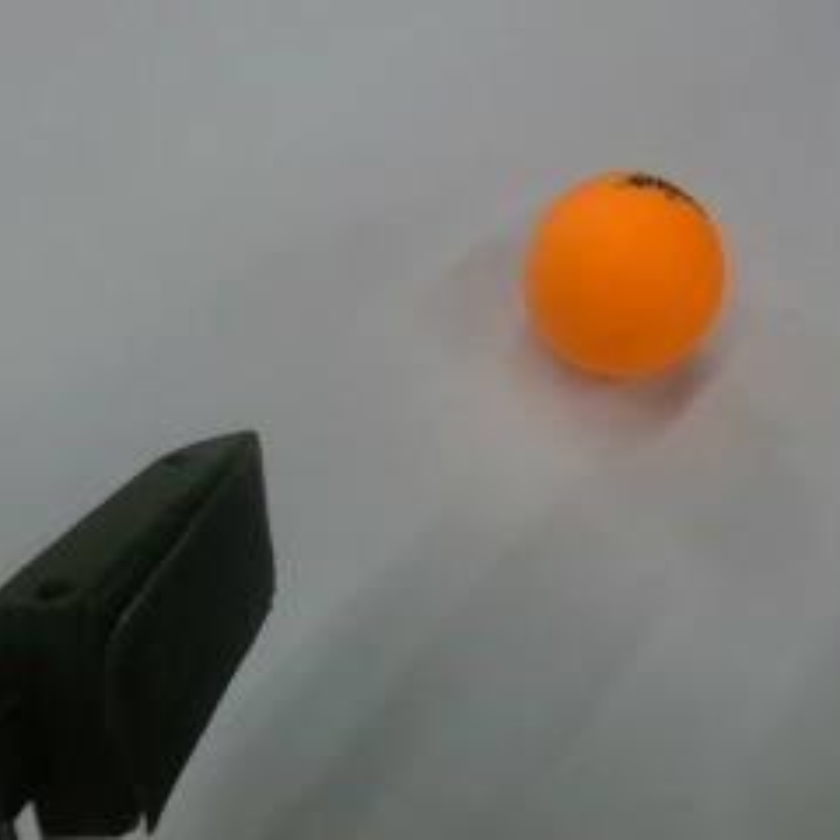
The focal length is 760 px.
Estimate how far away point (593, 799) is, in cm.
11.9
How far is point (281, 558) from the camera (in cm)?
13.4
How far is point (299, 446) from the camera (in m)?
0.147
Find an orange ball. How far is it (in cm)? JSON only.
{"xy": [621, 271], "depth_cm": 13.6}
